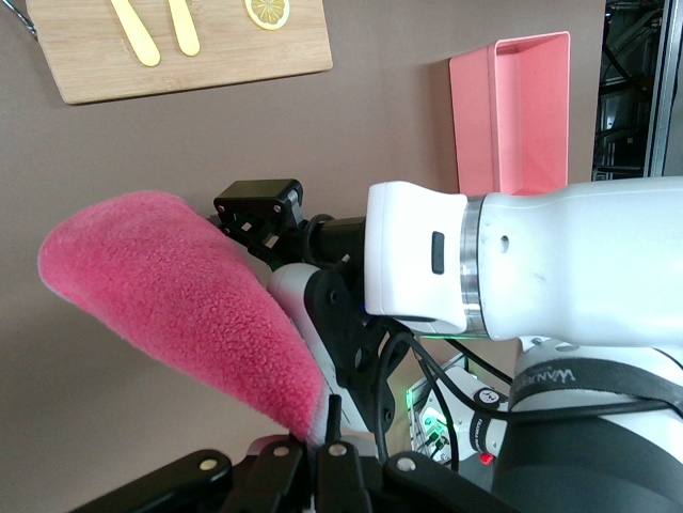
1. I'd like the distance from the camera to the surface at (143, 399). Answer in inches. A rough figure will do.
21 in.
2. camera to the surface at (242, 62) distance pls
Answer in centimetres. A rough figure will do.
51 cm.
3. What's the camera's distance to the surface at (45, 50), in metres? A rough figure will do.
0.39 m.
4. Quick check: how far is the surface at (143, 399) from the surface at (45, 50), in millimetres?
400 mm.
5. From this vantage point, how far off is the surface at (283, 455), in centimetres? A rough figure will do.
11 cm.
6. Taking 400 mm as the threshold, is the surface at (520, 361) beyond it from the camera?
No.
